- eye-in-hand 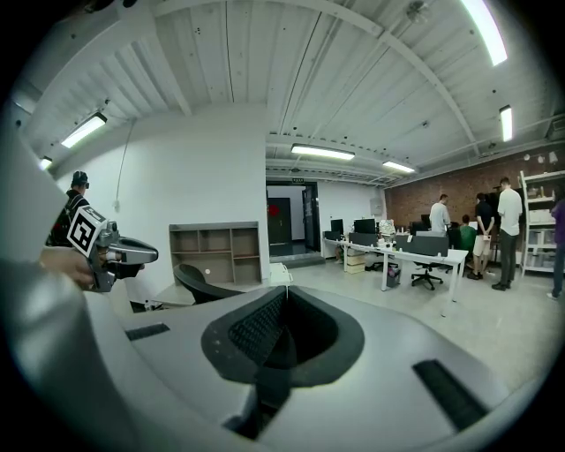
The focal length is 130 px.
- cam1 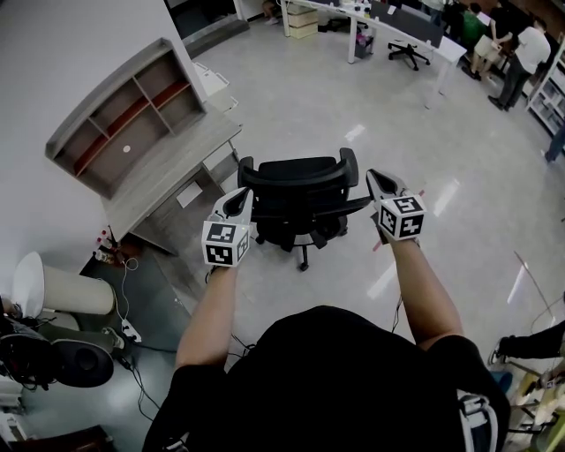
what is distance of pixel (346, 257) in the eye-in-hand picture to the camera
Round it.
11 feet.
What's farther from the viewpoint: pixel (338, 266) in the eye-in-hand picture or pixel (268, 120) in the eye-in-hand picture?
Pixel (338, 266) in the eye-in-hand picture.
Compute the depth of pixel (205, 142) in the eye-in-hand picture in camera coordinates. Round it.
4 feet.
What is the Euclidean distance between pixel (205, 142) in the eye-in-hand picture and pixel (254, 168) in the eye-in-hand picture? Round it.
2 feet.
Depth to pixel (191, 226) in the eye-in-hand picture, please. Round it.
4 feet.
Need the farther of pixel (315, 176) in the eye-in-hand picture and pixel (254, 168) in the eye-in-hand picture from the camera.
Pixel (315, 176) in the eye-in-hand picture.
